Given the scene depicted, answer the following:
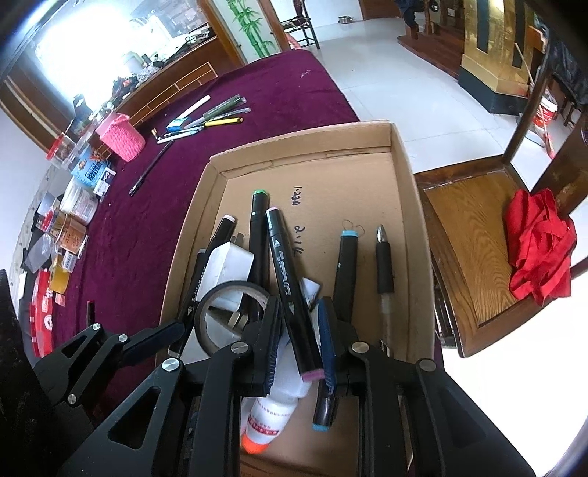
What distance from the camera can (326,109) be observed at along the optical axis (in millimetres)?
269

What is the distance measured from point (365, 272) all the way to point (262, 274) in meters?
0.081

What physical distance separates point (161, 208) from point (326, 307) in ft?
1.007

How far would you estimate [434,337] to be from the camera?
0.320ft

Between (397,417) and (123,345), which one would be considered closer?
(397,417)

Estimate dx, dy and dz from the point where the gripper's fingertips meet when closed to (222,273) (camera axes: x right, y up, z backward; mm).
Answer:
(-54, 18, -29)

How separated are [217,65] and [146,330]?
1235 mm

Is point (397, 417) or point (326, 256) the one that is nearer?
point (397, 417)

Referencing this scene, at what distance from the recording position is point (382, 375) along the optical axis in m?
0.063

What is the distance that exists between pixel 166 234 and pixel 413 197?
0.955 feet

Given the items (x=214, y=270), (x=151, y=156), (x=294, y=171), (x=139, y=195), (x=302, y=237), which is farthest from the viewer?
(x=151, y=156)

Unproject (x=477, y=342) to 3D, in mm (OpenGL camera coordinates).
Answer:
(354, -185, -304)

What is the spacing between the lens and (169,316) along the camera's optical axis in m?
0.182

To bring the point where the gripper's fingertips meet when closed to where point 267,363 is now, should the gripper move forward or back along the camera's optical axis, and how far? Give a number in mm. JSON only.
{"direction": "back", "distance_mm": 55}

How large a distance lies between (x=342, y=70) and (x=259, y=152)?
218.6cm

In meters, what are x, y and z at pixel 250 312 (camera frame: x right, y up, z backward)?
(-0.034, -0.049, -0.164)

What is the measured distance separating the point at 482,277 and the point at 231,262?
0.480 metres

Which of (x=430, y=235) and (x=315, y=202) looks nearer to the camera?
(x=315, y=202)

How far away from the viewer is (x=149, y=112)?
88.9cm

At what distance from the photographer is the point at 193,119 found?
400mm

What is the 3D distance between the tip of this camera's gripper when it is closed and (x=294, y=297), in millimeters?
13

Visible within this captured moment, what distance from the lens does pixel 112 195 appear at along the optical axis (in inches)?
16.19

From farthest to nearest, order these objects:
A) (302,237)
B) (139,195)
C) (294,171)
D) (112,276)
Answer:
1. (139,195)
2. (112,276)
3. (294,171)
4. (302,237)

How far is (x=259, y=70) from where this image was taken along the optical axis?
413mm

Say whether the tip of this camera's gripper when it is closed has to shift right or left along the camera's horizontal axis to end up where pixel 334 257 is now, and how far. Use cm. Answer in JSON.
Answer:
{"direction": "right", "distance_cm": 3.0}

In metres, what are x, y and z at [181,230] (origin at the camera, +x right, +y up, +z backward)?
(-0.114, 0.017, -0.206)

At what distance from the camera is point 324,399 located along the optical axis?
0.123m
